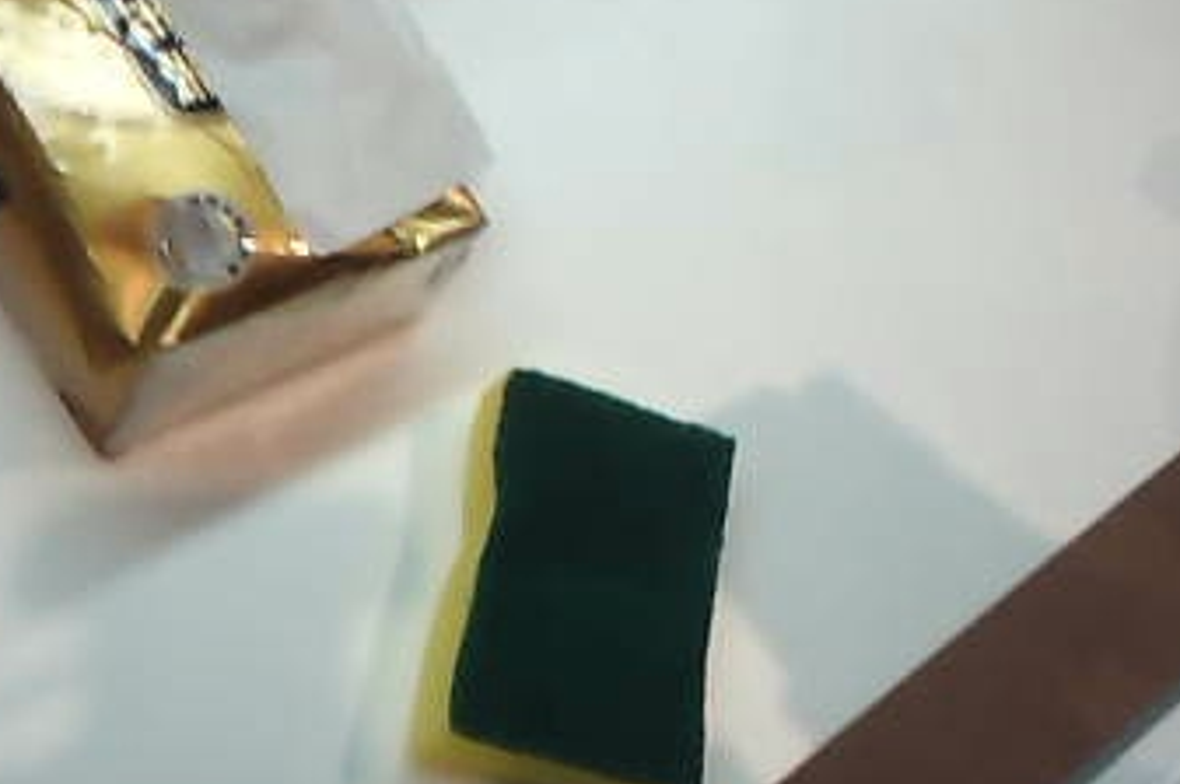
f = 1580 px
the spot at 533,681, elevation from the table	2.9 cm
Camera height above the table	37.9 cm
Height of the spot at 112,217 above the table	5.6 cm
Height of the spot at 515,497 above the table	2.9 cm
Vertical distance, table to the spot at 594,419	2.8 cm
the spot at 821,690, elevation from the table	0.0 cm
